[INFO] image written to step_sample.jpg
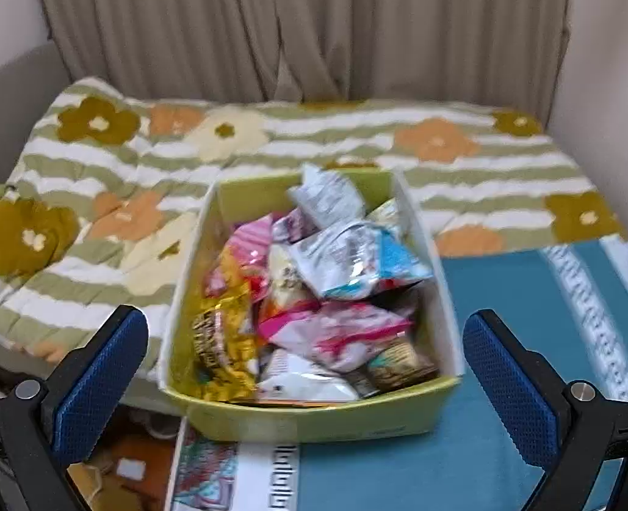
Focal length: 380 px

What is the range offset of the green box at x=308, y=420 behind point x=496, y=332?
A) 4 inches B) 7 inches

B) 7 inches

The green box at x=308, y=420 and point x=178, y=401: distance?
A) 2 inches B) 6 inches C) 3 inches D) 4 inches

D) 4 inches

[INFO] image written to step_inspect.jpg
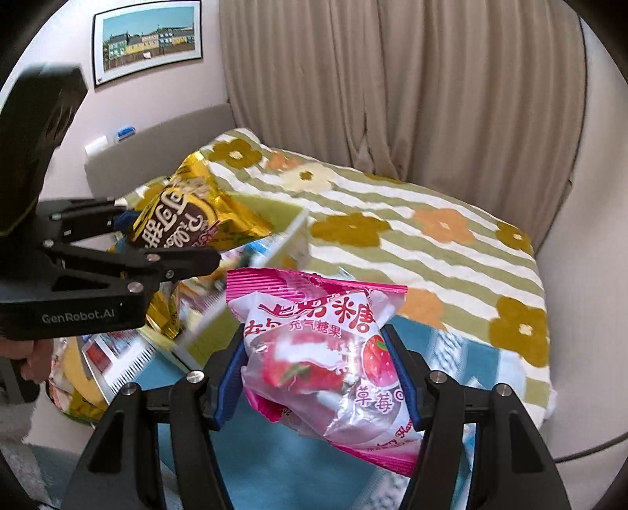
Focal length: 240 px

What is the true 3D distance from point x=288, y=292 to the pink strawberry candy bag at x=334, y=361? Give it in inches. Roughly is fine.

2 inches

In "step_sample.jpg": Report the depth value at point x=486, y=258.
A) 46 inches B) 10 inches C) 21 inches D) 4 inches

C) 21 inches

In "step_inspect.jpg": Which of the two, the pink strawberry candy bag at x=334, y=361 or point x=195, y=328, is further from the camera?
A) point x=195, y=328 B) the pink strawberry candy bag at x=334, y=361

A) point x=195, y=328

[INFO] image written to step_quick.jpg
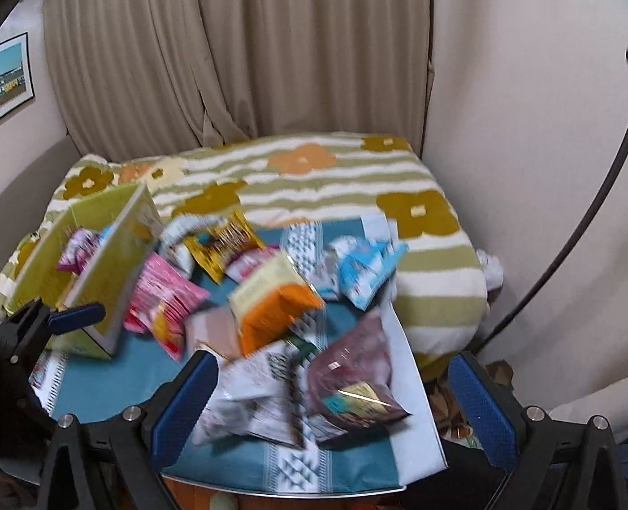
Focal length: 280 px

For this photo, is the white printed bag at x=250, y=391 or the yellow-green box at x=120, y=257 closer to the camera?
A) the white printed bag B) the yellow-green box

A) the white printed bag

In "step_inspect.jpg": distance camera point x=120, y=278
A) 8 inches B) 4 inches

B) 4 inches

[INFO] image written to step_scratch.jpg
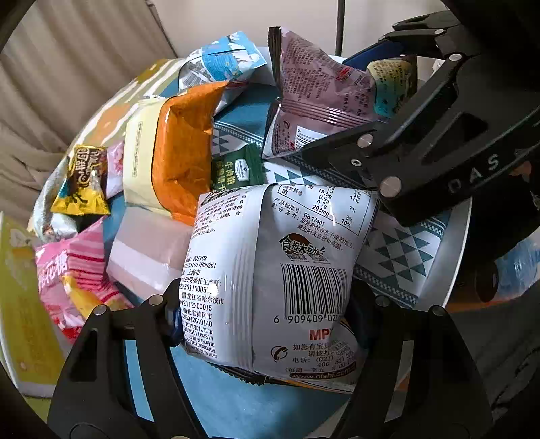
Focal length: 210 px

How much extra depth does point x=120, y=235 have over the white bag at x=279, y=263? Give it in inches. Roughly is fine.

2 inches

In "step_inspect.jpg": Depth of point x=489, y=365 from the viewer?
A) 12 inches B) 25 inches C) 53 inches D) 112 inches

A) 12 inches

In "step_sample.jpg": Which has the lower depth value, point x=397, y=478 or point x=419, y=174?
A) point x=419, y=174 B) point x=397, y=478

B) point x=397, y=478

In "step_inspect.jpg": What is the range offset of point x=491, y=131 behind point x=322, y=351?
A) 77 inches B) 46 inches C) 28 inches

C) 28 inches

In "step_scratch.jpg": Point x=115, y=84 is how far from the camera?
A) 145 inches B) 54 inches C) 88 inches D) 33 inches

D) 33 inches

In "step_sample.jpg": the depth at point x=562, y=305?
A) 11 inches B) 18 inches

B) 18 inches

